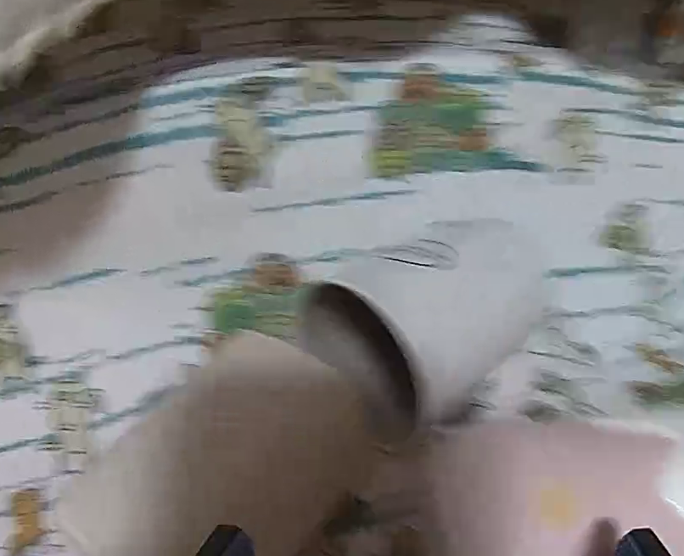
Checking: how far is the white cup at pixel column 432, row 325 from the spot at column 298, row 434? Tell me briefly. Answer: About 66 millimeters, straight-line.
How far is the white cup at pixel column 432, row 325 from where the picture was taken? Tell me briefly. Answer: Estimated at 194 millimeters.
Between the spot at column 467, row 239 and the beige cup at pixel column 211, row 459, how far is it? Tell me briefly. Answer: Estimated: 149 millimeters.
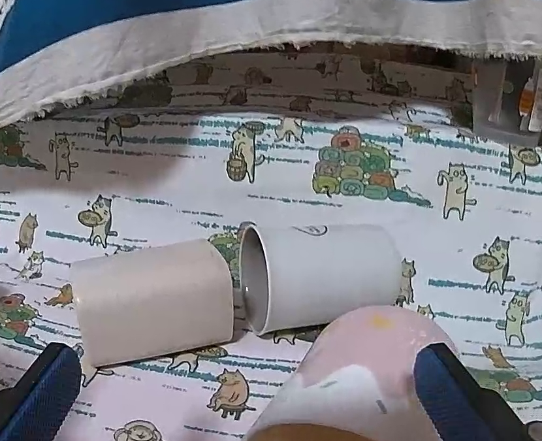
Checking: how far is the white cylinder cup at pixel column 328, row 279 from the pink mug at pixel column 354, row 436? Tell me briefly. Answer: About 165 millimeters, straight-line.
How far is the beige square cup at pixel column 151, row 305 from where the picture was taken? Tell me briefly. Answer: Estimated at 236 millimeters.
Between the spot at column 93, row 202 and the beige square cup at pixel column 151, row 305, how far is it? Tell me briefly. Answer: Estimated: 197 millimeters.
